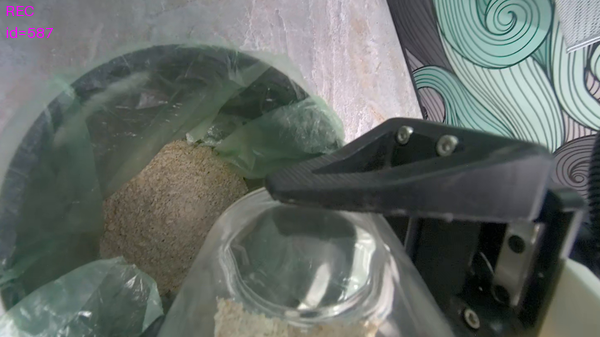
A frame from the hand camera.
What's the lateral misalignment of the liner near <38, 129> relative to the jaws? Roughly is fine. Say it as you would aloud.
One hundred eighteen millimetres left

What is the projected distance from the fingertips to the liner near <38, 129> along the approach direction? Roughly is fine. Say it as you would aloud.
Fifty-seven millimetres

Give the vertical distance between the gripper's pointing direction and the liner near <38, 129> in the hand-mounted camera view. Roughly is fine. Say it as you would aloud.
Forty-six millimetres up

